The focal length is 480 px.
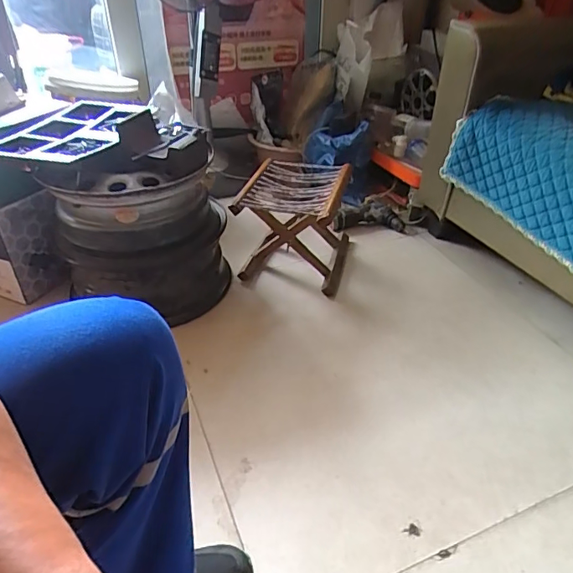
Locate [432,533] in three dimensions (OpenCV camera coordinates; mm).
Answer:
(229, 387, 748)

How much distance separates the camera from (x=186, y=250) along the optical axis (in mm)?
1068

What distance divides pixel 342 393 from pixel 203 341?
12.96 inches

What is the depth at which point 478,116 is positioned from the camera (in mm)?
972

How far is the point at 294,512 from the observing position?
2.536ft

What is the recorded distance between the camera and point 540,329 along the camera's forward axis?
1081 millimetres

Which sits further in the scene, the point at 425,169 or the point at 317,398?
the point at 425,169

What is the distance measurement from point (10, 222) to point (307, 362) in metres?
0.72

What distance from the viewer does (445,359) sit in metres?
1.07

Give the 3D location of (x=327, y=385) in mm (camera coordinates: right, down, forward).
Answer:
(88, 211, 1012)

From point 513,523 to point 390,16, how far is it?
1316 mm

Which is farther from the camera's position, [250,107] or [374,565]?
[250,107]

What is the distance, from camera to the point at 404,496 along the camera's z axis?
79.7 centimetres

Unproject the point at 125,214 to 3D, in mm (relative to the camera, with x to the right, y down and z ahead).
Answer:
(-327, -147, 968)

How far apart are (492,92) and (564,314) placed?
1.689 ft

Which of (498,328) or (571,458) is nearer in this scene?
(571,458)

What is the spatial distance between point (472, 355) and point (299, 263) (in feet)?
1.64

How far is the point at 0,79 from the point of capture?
1011mm

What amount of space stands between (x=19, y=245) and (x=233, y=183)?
2.457ft

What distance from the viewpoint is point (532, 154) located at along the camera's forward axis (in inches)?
35.68

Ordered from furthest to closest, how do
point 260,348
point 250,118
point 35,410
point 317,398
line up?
point 250,118 → point 260,348 → point 317,398 → point 35,410

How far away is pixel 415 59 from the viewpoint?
1.29 meters

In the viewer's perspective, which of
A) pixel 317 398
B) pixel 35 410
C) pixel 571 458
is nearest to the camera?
pixel 35 410
